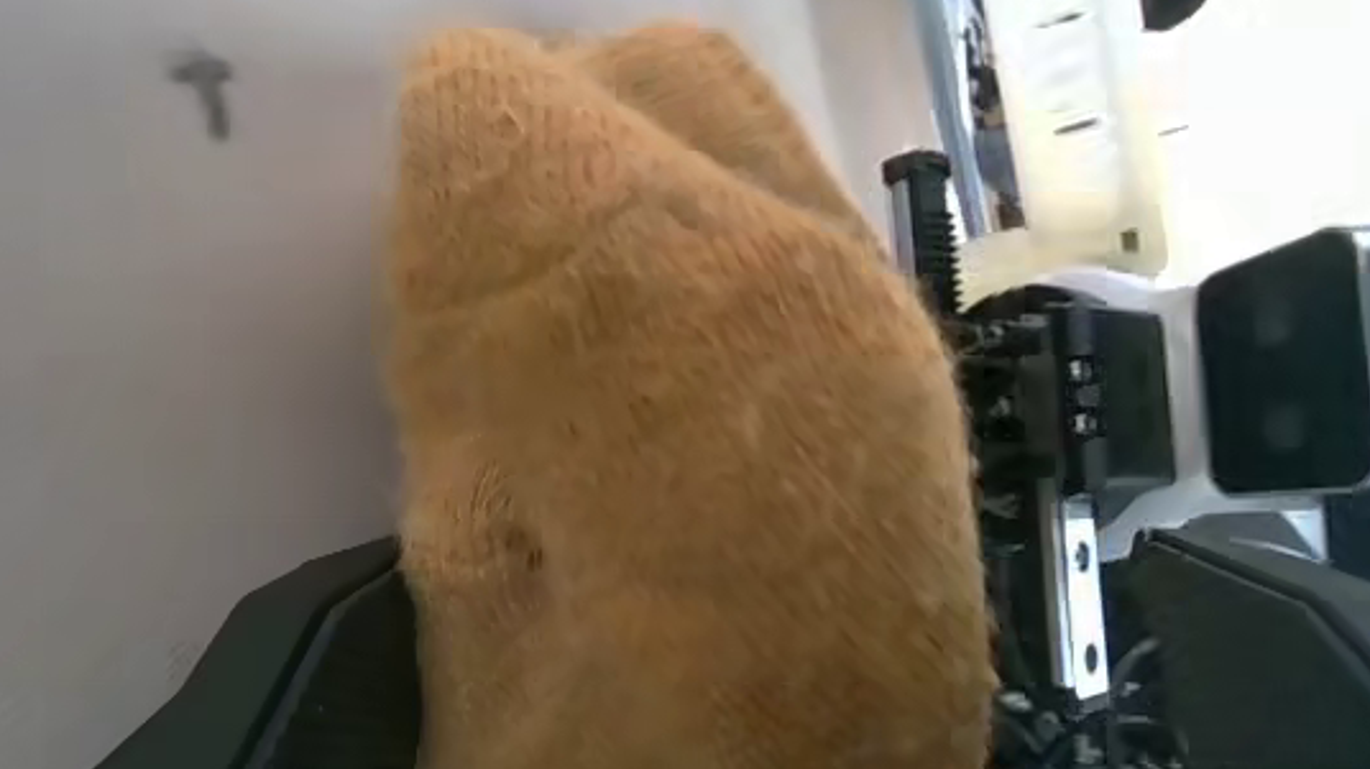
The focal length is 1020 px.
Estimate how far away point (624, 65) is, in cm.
10.2
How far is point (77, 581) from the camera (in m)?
0.08
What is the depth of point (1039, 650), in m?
0.19
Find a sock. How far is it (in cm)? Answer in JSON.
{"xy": [676, 558], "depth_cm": 7.4}
